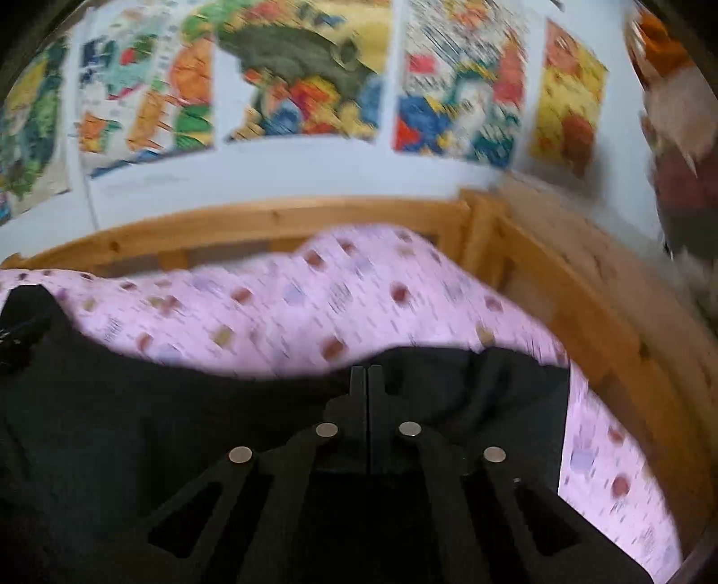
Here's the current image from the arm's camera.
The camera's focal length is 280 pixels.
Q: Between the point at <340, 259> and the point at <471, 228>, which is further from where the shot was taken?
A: The point at <471, 228>
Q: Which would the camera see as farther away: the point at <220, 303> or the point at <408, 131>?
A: The point at <408, 131>
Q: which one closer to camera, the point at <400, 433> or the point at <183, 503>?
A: The point at <183, 503>
